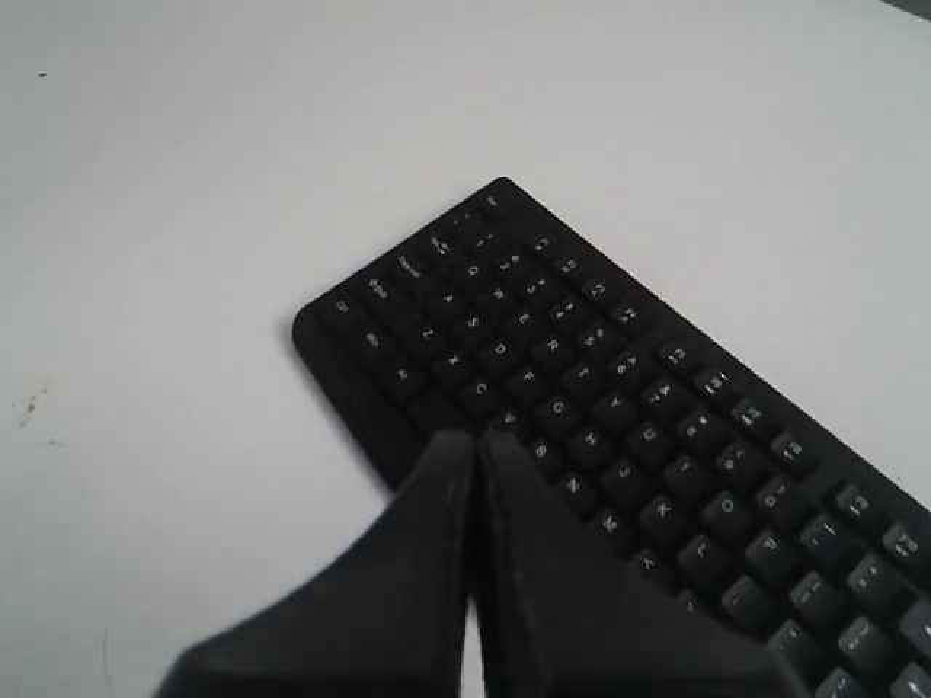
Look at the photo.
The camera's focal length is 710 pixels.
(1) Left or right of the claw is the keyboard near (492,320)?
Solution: right
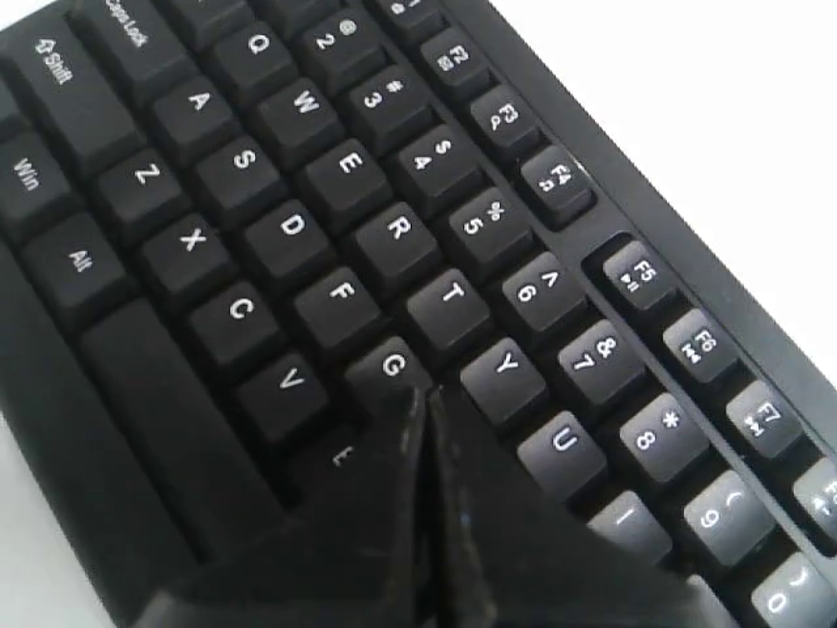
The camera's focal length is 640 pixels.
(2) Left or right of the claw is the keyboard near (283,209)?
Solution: left
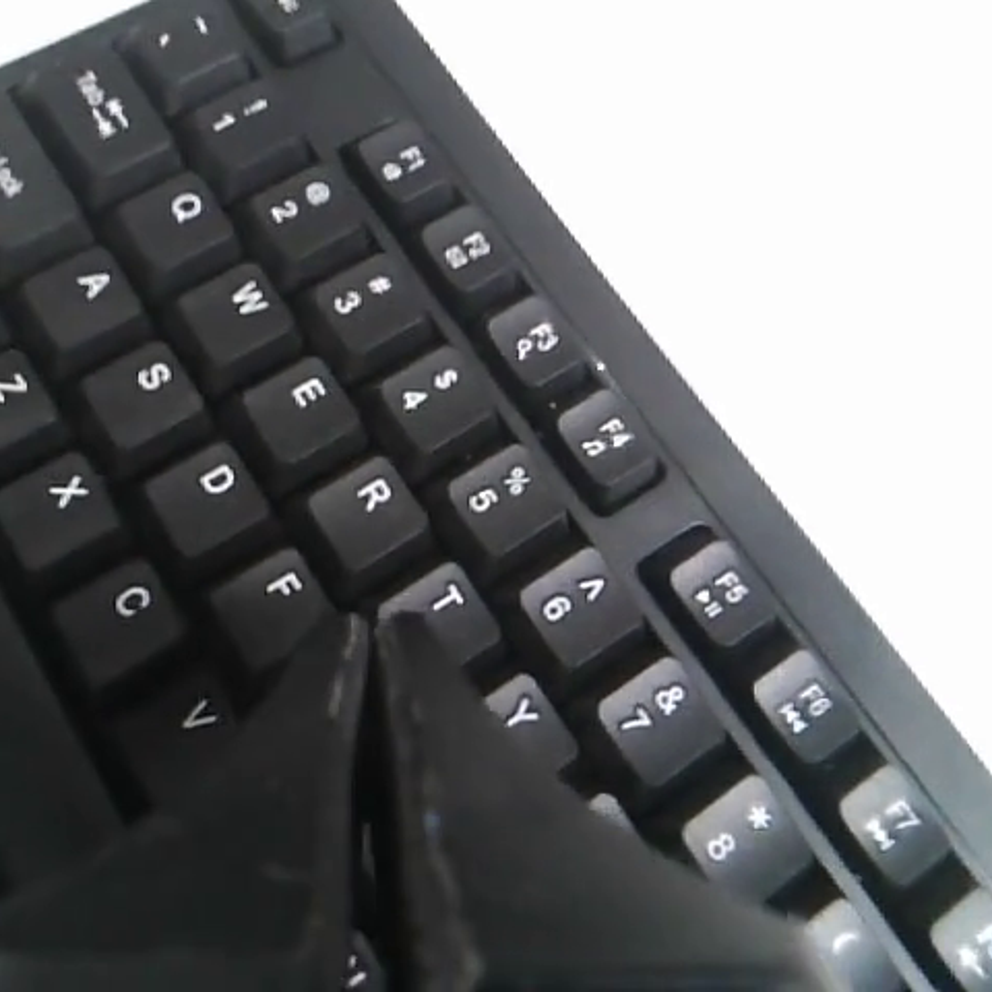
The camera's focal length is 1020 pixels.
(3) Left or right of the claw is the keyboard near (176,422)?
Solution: left
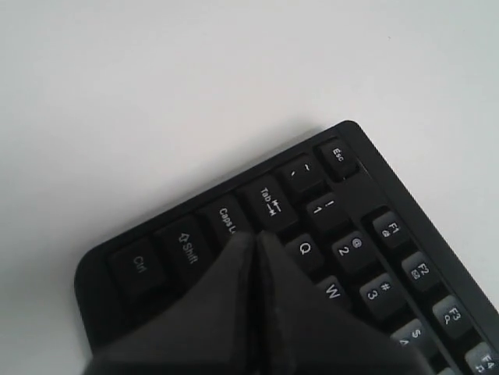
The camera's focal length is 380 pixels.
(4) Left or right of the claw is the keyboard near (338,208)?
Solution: right
